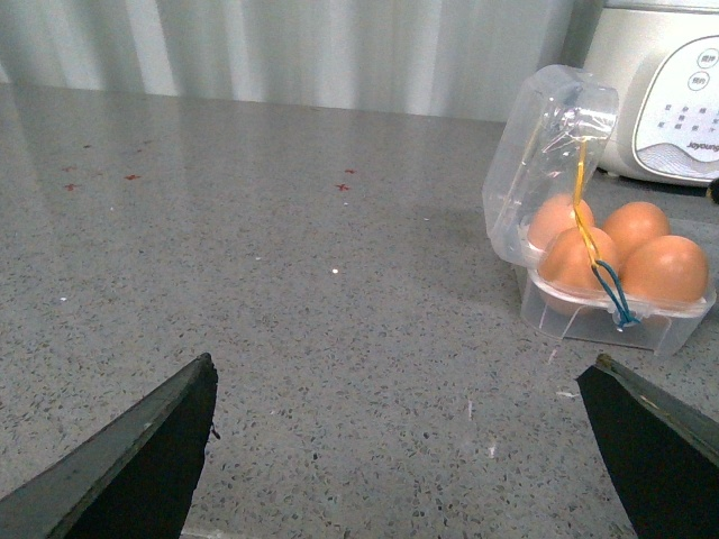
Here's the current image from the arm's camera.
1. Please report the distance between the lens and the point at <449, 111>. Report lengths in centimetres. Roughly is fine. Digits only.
74
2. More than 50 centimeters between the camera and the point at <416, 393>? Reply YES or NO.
NO
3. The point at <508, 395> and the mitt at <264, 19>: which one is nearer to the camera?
Not in this picture
